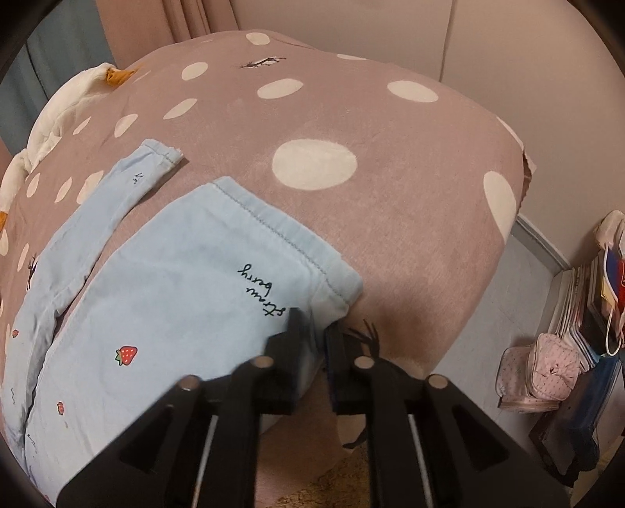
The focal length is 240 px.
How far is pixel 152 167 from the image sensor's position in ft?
0.684

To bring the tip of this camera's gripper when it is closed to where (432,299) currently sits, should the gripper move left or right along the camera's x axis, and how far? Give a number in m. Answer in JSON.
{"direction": "right", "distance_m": 0.068}

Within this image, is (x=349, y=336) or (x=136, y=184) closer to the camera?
(x=349, y=336)

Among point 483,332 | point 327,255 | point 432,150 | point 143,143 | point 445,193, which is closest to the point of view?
point 327,255

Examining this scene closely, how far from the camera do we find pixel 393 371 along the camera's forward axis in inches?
2.93

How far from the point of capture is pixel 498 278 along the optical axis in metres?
0.633

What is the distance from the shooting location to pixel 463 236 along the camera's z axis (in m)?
0.143

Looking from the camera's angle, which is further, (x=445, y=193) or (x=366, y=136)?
(x=366, y=136)

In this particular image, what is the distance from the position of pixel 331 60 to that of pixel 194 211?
376 millimetres

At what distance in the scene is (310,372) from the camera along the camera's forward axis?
0.362ft

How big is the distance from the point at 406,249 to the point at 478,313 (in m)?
0.662

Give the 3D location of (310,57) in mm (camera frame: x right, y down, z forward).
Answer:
(-6, -383, 346)

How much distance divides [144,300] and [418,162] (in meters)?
0.233

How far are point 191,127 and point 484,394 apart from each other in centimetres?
89.8

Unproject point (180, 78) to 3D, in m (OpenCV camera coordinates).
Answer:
(-0.300, -0.401, 0.367)

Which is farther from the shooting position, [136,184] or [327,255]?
[136,184]

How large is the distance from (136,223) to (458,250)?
262 mm

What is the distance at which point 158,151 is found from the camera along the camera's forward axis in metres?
0.225

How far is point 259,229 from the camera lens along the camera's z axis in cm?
14.7

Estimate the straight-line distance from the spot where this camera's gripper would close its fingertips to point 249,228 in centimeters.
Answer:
7.1

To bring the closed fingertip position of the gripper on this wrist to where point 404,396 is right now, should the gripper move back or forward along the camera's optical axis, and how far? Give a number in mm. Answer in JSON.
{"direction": "back", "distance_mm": 62}

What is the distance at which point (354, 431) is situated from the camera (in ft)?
0.346

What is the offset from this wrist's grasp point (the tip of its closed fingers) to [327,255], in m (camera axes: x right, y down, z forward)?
(0.007, -0.036, 0.007)

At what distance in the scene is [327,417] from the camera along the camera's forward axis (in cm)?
10.6

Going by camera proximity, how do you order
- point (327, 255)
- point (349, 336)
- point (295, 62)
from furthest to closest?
1. point (295, 62)
2. point (327, 255)
3. point (349, 336)

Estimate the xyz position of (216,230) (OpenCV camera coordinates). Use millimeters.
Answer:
(-65, -17, 150)

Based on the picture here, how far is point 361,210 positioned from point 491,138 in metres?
0.211
